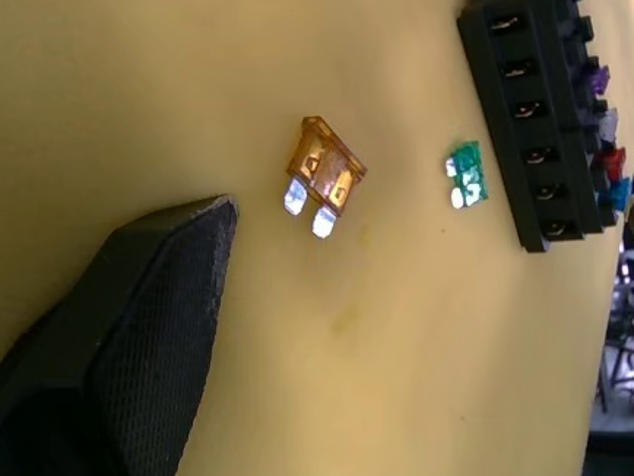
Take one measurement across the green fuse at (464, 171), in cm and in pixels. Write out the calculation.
Actual span ≈ 1.8 cm
Opposite edges: (460, 147), (471, 204)
Span in the image = √((471 − 460)² + (204 − 147)²) = 58 px
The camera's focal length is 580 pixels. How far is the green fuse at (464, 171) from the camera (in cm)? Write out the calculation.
Distance from the camera = focal length × actual span / span in the image = 580 × 1.8 / 58 = 18.0 cm
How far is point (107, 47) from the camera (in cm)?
8.2
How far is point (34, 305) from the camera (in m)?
0.070
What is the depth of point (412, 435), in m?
0.133
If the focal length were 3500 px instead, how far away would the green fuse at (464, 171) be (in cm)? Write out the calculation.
Distance from the camera = focal length × actual span / span in the image = 3500 × 1.8 / 58 = 108.6 cm
